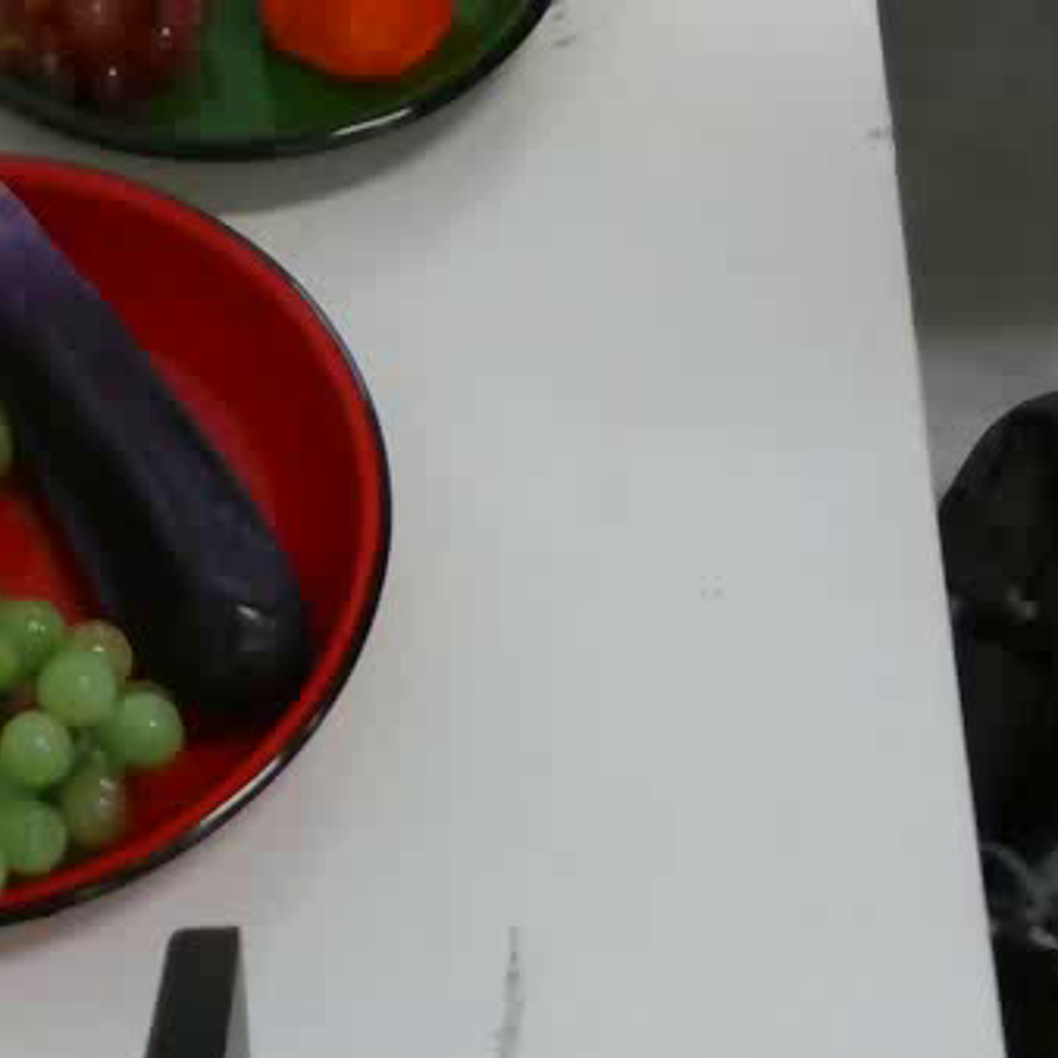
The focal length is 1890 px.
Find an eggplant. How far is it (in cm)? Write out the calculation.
Pixel: (179, 555)
Edge pixels: (28, 462), (161, 379)
Apparent span = √((161 - 28)² + (462 - 379)²) = 157 px
True span ≈ 4.3 cm
Distance from the camera = focal length × true span / apparent span = 1890 × 4.3 / 157 = 51.8 cm
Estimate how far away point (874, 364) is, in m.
0.572
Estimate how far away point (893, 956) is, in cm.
48.5
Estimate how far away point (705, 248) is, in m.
0.591
